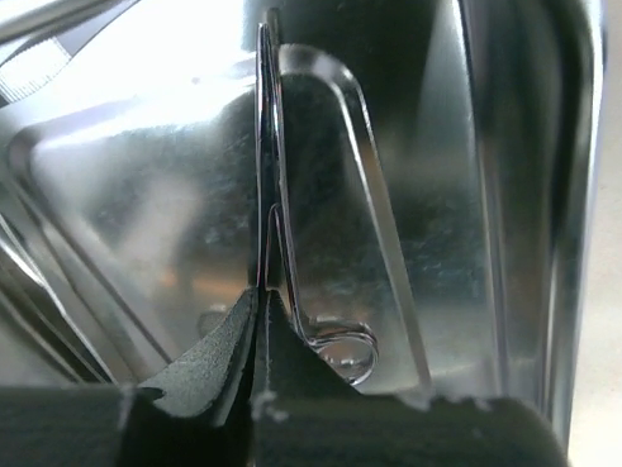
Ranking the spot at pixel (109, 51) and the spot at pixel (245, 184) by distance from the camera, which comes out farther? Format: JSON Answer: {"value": "spot at pixel (245, 184)"}
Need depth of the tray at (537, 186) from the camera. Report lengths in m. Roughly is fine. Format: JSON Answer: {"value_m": 0.12}
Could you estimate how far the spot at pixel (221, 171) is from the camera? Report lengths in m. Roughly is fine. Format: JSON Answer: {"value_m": 0.12}
